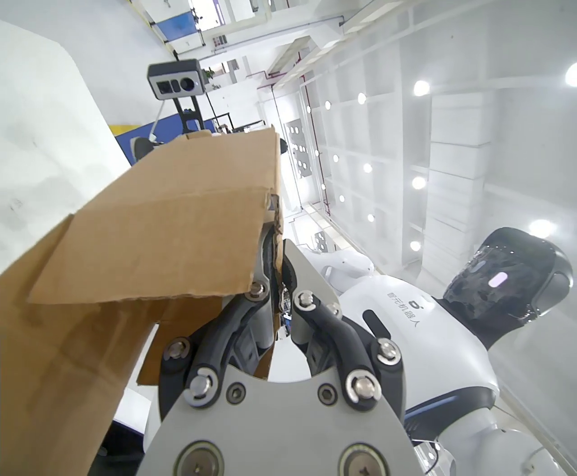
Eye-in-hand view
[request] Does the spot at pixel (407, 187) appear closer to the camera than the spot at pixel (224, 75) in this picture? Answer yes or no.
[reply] Yes
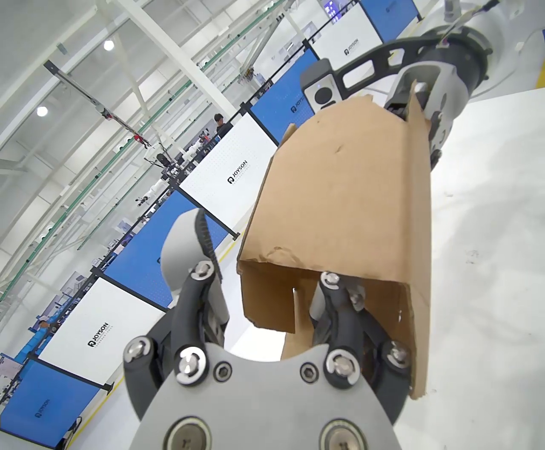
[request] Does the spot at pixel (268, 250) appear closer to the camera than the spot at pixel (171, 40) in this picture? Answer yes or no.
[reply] Yes
